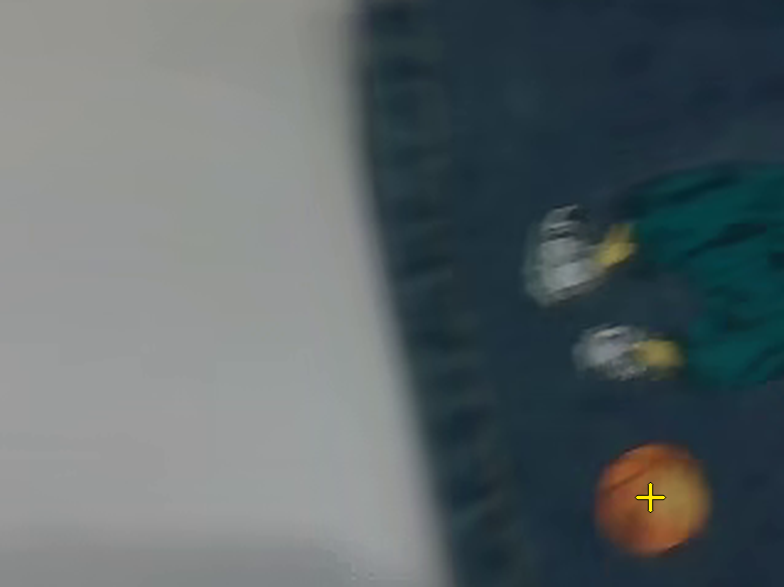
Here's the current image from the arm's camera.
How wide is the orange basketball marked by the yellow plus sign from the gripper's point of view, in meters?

Around 0.028 metres across.

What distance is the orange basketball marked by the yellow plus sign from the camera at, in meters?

The camera is 0.366 metres from the orange basketball marked by the yellow plus sign.

